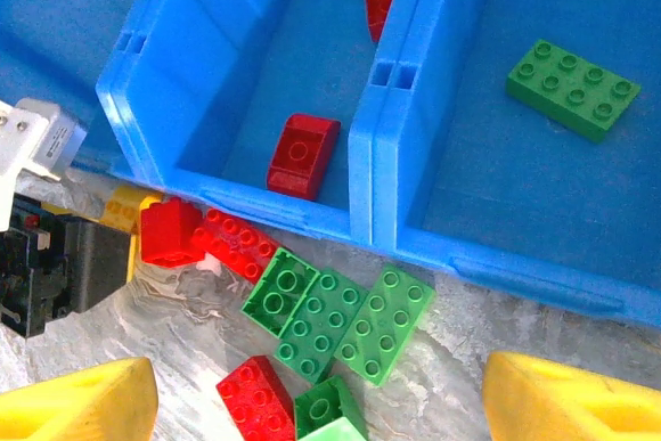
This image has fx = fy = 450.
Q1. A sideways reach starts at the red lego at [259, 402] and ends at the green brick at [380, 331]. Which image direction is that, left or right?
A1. right

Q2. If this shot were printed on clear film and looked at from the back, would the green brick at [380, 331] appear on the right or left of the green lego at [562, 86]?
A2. right

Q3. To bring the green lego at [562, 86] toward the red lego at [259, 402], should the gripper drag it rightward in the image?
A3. no

